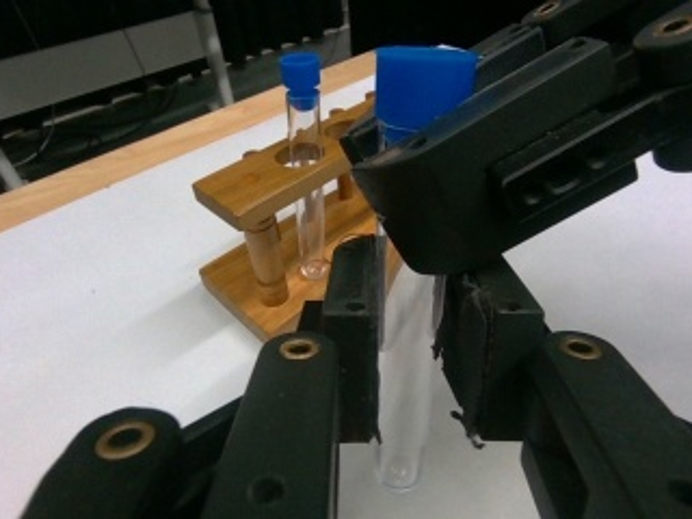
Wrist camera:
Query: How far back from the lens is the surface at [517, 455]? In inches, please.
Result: Somewhere near 7.5 in.
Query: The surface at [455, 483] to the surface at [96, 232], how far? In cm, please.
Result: ~27.9 cm
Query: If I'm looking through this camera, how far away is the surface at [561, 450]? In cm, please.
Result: Approximately 6.6 cm.
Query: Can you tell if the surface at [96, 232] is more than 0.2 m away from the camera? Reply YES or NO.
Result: YES
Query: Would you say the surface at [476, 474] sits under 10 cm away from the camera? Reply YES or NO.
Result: NO
